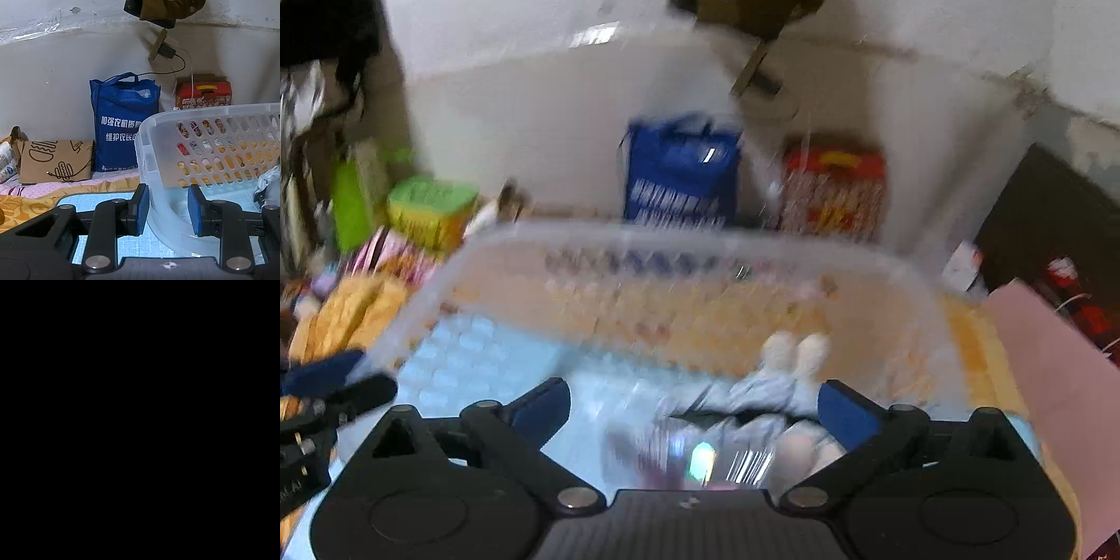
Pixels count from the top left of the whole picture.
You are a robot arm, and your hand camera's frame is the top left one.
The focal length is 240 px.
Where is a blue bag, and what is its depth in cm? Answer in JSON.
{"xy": [121, 121], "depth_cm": 86.6}
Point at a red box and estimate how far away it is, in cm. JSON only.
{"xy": [204, 92], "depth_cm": 106.4}
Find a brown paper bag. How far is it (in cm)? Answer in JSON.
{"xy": [56, 163], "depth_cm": 88.7}
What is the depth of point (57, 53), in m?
0.81
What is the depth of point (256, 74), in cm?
117.2
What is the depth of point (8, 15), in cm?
67.3
